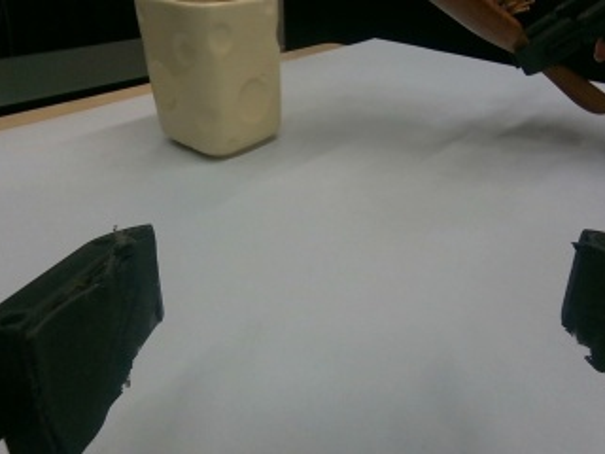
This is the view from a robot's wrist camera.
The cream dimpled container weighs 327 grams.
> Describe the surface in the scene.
A smooth white tabletop
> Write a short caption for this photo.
A cream container with round dimples stands on a white table, seen between two dark gripper fingers.
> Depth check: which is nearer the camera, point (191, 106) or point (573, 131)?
point (191, 106)
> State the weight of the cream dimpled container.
327 grams
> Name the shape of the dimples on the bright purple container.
The container is cream, not purple; its dimples are round.
